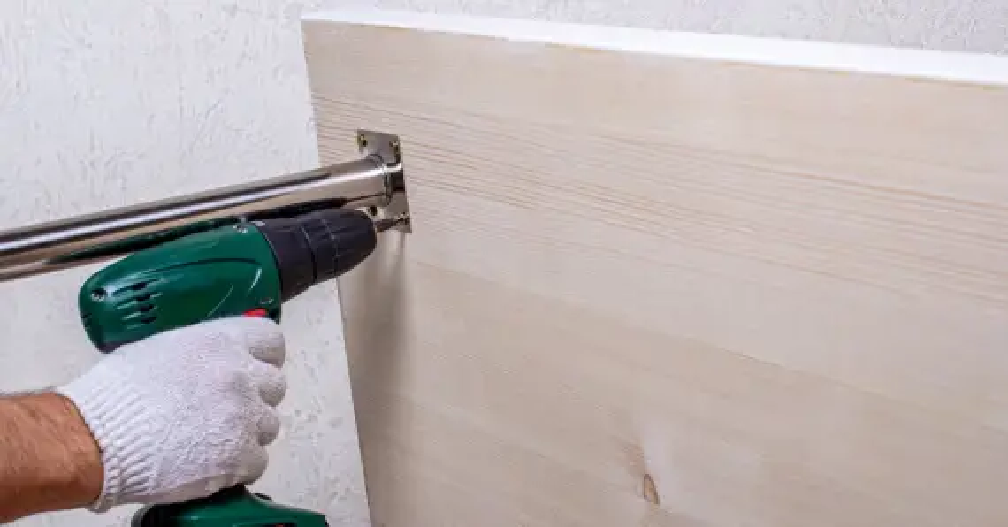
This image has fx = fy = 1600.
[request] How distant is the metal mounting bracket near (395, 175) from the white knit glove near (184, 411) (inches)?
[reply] 7.4 inches
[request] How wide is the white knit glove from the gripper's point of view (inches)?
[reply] 3.6 inches
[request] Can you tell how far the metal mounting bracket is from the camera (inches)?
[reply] 37.4 inches
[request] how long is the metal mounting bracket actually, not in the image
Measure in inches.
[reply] 2.5 inches
